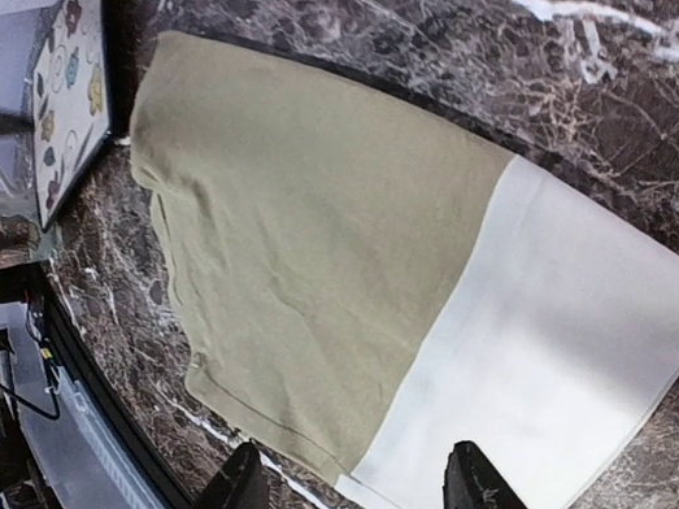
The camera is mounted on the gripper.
How far back is the spot at pixel <321, 99> relative to the spot at pixel <622, 395>, as seen by the camera? Answer in cm. -> 5.2 centimeters
So how far away from us is the spot at pixel <161, 359> in this picture? Answer in cm. -> 27.3 centimeters
checking depth order, the spot at pixel <12, 279> or the spot at pixel <12, 505> nearer the camera? -> the spot at pixel <12, 279>
Give me the depth of the spot at pixel <105, 156>. Answer in cm. -> 30.5 centimeters
The spot at pixel <574, 257> — depth? Answer in cm. -> 11.3 centimeters
How long would a straight line from the spot at pixel <574, 257> to the spot at pixel <161, 359> be? Answer in cm. -> 25.3 centimeters
